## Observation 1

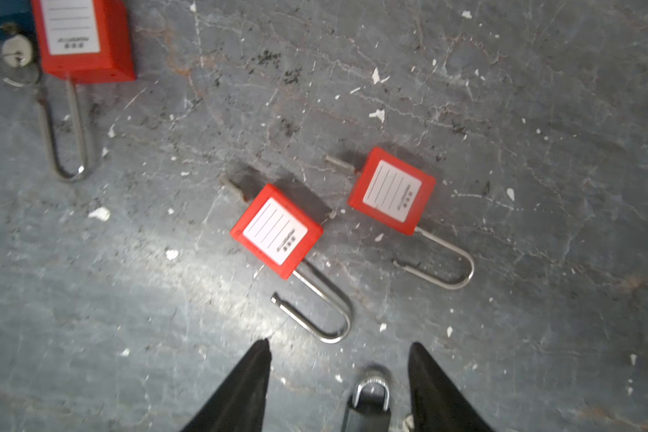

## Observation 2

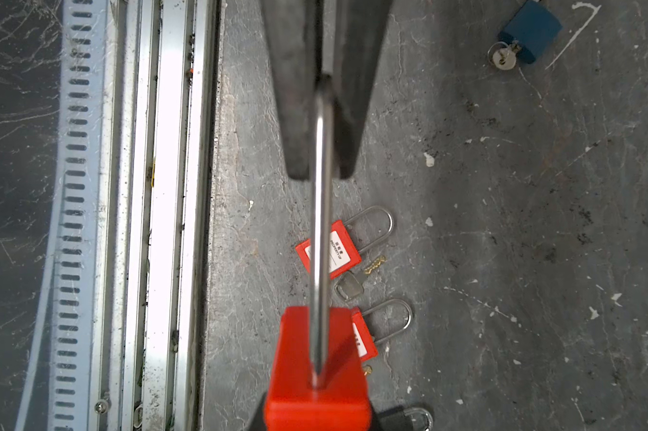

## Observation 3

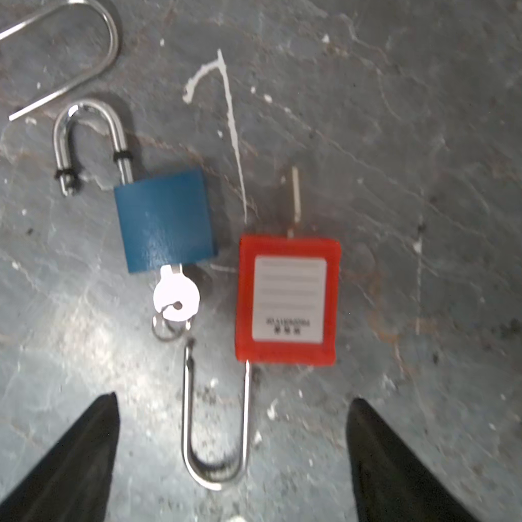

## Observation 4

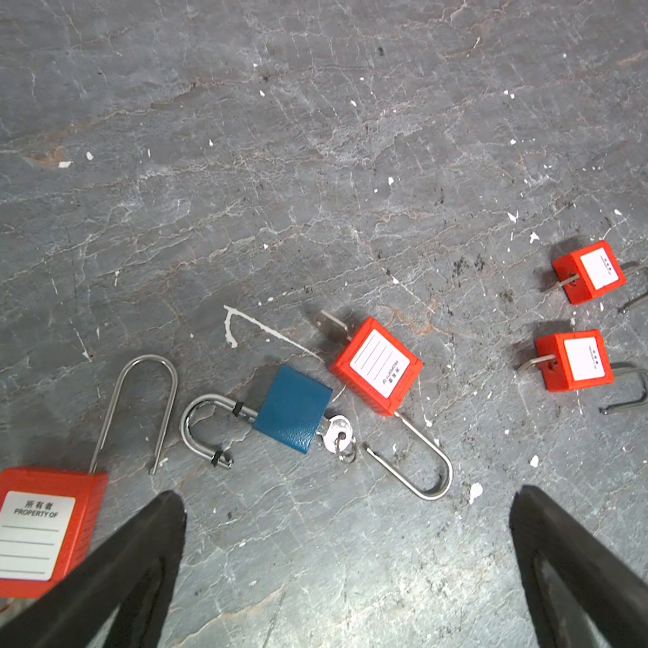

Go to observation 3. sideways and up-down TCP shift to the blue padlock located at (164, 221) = 2.6 centimeters left, then 2.5 centimeters up
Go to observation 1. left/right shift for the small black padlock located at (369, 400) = 2.4 centimeters right
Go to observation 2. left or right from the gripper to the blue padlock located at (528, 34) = right
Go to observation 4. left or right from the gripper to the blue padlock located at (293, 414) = left
